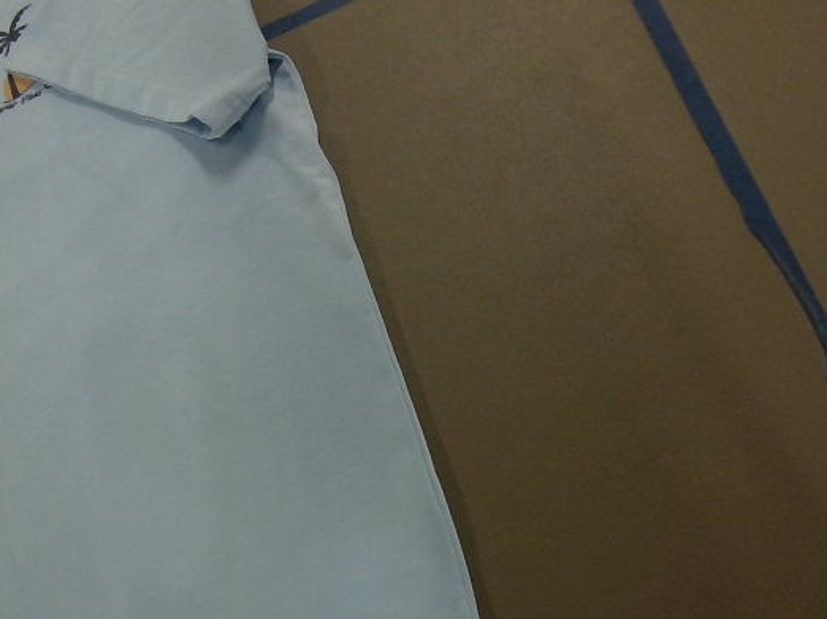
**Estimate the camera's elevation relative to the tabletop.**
about 11.4 in

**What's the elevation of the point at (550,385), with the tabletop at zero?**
about 0.0 in

